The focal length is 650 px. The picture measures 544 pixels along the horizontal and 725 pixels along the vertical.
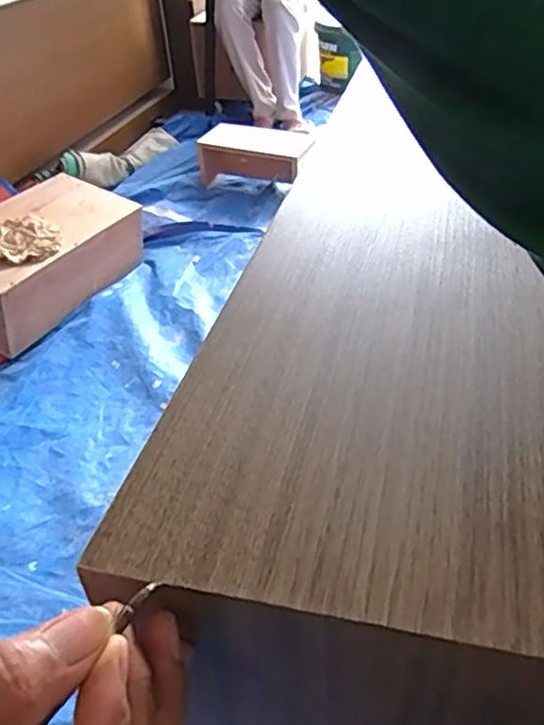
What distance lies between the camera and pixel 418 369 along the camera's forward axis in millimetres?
322

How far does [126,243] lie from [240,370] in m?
1.51

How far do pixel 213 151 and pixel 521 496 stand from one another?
205.9 cm

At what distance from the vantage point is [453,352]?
0.33 meters

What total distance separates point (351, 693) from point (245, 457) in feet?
0.32

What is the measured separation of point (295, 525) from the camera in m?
0.26

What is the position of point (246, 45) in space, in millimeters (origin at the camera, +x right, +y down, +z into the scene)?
(-95, -1210, 2353)

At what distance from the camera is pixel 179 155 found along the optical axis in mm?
2256

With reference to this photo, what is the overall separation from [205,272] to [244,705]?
1584 millimetres

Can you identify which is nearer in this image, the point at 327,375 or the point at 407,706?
the point at 407,706

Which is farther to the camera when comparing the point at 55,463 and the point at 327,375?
the point at 55,463

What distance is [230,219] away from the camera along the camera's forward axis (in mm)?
1973

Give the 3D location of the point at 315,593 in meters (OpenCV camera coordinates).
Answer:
(0.016, 0.079, 0.236)

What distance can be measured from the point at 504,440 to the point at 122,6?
8.245ft

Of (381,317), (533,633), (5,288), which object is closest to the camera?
(533,633)

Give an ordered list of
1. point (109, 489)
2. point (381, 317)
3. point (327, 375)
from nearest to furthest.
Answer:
point (327, 375) < point (381, 317) < point (109, 489)

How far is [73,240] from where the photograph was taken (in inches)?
62.32

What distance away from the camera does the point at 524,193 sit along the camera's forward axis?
8.26 inches

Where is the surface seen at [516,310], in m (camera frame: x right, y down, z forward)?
(0.137, -0.030, 0.352)

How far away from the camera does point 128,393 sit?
4.804 feet

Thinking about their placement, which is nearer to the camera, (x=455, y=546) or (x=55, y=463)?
(x=455, y=546)

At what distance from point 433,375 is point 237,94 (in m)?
2.47

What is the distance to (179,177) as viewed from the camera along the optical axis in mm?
2177
